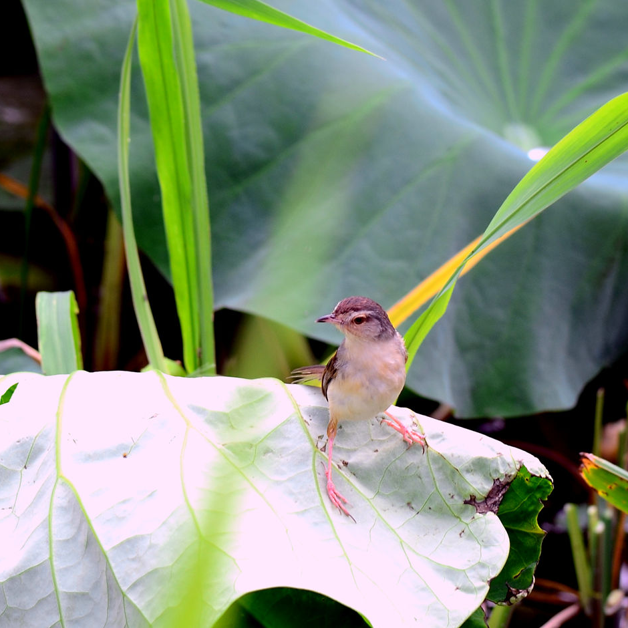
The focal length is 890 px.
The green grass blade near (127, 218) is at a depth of 34.7 centimeters.
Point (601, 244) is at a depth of 43.6 centimeters.
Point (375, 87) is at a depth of 44.0 centimeters.
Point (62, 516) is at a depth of 26.0 centimeters.
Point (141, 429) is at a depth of 27.3 centimeters.
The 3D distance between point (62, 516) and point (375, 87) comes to 27.8 centimeters.
